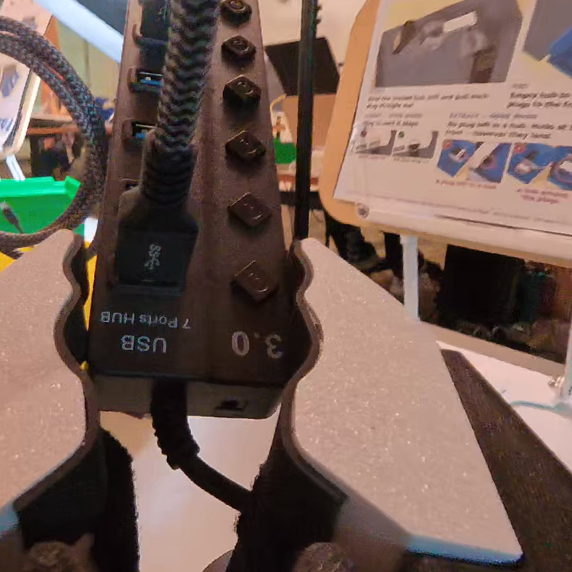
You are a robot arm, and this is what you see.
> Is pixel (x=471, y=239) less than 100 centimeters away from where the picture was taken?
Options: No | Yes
Yes
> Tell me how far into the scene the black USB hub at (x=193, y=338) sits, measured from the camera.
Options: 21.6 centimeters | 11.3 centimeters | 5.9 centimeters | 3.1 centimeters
11.3 centimeters
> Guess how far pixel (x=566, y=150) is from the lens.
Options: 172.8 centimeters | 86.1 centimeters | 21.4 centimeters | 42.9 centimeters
42.9 centimeters
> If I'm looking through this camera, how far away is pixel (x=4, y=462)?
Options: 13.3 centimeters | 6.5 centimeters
6.5 centimeters
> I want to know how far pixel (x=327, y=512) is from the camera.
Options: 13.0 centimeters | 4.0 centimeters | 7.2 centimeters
7.2 centimeters
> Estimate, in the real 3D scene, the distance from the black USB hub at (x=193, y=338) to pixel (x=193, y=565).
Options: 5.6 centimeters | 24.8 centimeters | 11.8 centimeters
24.8 centimeters
